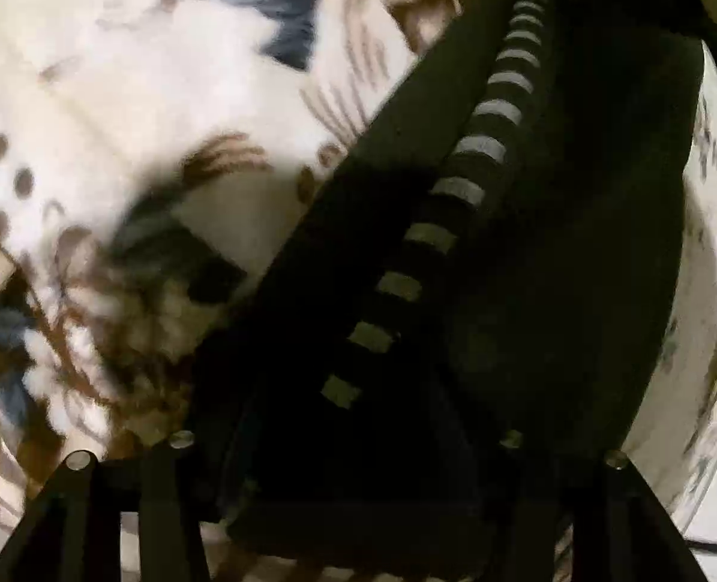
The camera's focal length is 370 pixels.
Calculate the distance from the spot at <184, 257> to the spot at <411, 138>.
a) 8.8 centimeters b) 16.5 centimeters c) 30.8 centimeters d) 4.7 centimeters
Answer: a
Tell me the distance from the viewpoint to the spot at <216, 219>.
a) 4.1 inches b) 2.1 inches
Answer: a
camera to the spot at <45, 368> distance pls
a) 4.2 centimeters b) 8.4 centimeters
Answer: b
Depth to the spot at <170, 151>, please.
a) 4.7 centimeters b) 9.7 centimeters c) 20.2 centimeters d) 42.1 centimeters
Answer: b
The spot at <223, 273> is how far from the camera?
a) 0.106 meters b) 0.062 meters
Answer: a
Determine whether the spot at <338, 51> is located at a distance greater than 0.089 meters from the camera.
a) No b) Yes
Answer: b
